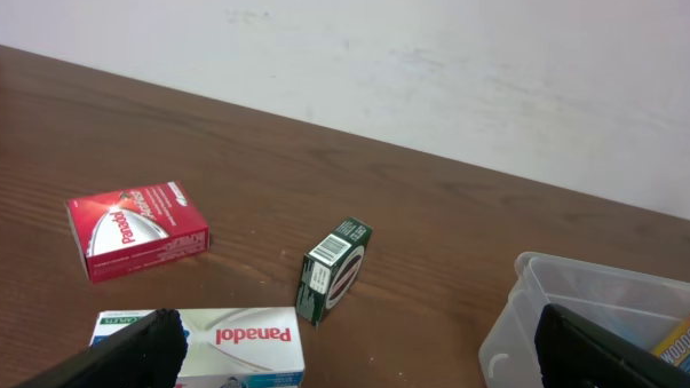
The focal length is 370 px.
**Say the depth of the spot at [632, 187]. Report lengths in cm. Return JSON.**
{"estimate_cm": 62.7}

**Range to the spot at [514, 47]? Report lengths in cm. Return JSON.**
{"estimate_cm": 52.5}

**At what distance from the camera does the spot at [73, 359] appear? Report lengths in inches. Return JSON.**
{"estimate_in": 2.6}

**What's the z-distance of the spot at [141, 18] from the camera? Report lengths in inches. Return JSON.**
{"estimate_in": 21.3}

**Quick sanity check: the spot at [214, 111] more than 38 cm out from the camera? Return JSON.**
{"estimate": true}

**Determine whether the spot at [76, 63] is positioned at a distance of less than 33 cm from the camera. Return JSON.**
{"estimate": false}

